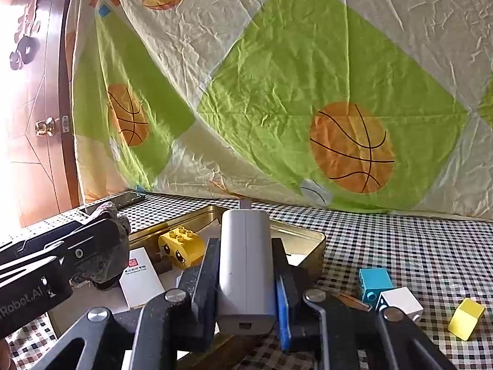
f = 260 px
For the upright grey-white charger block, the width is 20 millimeters.
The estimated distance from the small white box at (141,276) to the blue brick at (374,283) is 236 millimeters.
